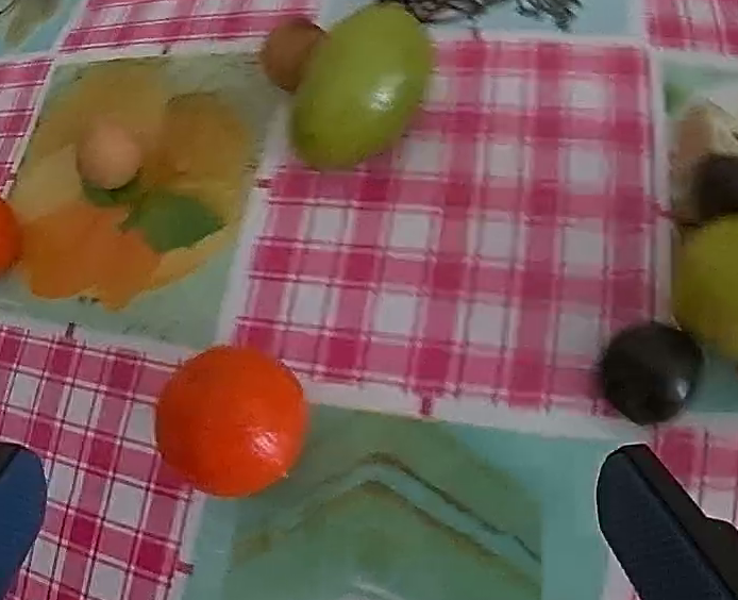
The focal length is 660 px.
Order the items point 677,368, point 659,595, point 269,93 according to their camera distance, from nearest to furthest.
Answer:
1. point 659,595
2. point 677,368
3. point 269,93

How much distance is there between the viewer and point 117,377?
0.198 metres

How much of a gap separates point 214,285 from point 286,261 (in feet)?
0.081

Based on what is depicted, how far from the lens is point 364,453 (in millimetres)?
175

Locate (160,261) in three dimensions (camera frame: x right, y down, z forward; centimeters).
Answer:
(-6.9, -1.3, 20.9)

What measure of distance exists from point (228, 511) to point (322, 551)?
0.030 m

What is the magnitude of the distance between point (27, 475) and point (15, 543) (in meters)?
0.012

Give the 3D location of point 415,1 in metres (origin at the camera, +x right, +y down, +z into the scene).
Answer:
(0.019, -0.110, 0.224)

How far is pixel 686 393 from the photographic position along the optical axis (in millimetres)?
143

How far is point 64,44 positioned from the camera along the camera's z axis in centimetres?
25.8

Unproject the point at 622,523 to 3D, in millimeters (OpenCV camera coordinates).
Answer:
(41, 36, 95)

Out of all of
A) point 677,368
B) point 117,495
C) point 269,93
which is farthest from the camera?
point 269,93

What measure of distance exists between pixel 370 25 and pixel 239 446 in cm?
12.5

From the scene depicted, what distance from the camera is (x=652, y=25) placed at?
0.200 metres

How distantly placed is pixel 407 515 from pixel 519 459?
0.033m

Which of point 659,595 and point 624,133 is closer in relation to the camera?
point 659,595

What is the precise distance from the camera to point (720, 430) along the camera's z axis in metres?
0.156

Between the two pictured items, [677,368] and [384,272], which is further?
[384,272]

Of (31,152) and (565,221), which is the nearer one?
(565,221)

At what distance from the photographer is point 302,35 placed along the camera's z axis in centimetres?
20.1

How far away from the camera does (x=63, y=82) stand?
249 mm

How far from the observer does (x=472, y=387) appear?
0.175 metres

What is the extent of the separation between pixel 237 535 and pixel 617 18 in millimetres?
209
